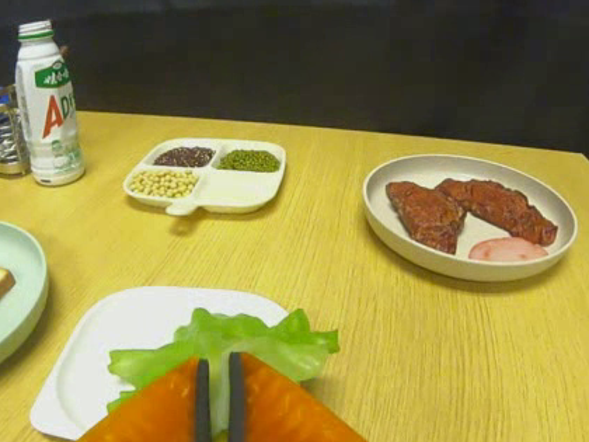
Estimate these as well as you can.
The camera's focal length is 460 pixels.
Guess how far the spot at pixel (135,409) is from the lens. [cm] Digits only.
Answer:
10.7
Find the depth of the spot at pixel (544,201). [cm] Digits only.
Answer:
39.4
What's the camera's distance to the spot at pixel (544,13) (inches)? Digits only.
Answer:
18.3
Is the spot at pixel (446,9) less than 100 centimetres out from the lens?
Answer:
Yes
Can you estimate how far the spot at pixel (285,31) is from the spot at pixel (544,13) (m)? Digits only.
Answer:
0.349
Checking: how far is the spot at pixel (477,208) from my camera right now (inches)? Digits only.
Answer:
15.7
